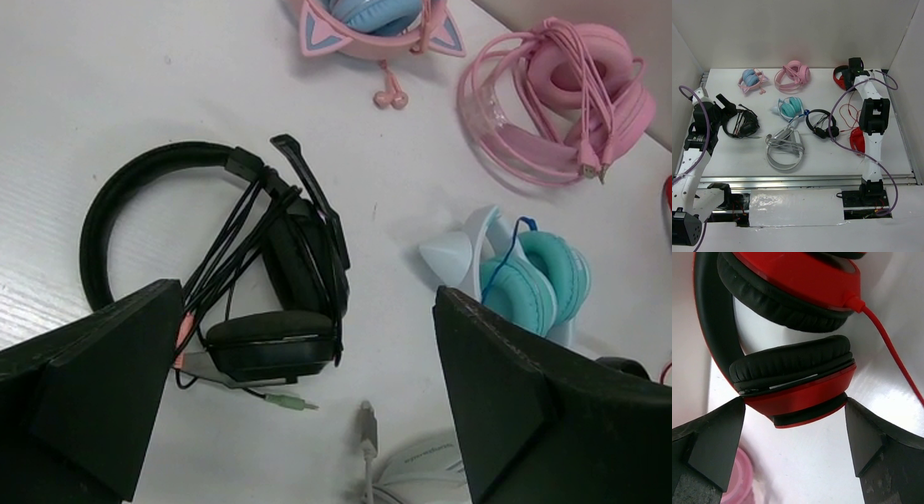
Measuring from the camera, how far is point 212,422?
1.134ft

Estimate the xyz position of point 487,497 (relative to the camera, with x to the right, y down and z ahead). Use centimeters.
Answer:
(3.1, 5.0, 10.1)

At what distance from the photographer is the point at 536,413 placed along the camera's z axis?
0.077m

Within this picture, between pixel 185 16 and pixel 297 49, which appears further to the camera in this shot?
pixel 297 49

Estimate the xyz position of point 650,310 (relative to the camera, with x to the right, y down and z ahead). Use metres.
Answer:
(0.384, 0.071, 0.603)

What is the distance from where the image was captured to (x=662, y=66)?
588 millimetres

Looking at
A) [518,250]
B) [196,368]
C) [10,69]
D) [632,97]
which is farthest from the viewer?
[632,97]

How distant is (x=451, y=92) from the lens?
52.7cm

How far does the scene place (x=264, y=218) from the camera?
1.107ft

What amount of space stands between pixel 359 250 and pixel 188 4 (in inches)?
10.07

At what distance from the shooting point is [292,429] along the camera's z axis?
1.215ft

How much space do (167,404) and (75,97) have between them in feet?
0.752

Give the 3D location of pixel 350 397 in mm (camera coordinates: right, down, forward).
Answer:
(11, 117, 398)

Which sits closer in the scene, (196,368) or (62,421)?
(62,421)

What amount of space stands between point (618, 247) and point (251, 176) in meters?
0.476

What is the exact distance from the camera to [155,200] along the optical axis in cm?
35.6

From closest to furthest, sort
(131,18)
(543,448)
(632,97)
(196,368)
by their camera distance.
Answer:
1. (543,448)
2. (196,368)
3. (131,18)
4. (632,97)

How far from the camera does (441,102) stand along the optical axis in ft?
1.694

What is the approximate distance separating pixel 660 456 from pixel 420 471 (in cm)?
32.8

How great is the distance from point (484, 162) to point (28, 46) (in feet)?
1.405

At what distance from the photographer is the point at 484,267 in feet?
1.386

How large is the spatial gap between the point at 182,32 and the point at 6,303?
0.815 feet
